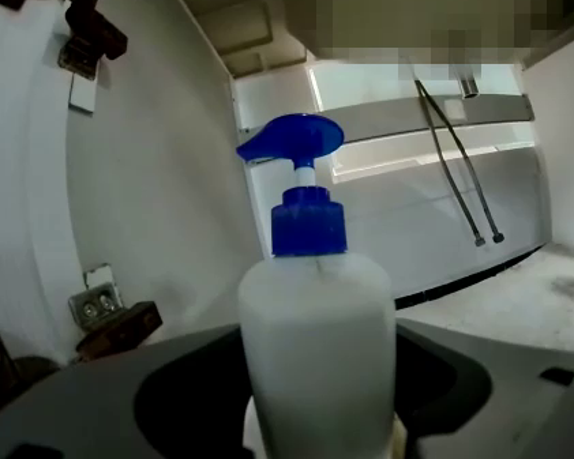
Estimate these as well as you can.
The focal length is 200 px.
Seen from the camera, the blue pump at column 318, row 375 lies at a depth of 2.2 inches.
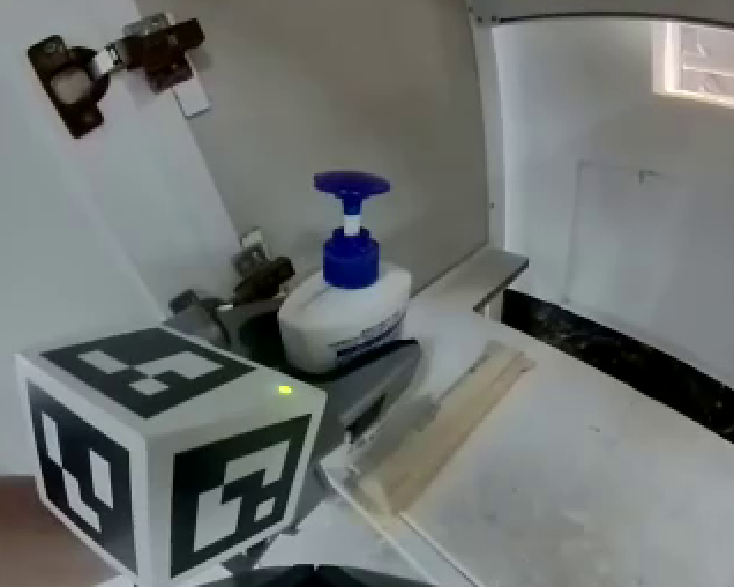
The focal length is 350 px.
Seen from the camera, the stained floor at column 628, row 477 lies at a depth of 7.9 inches.
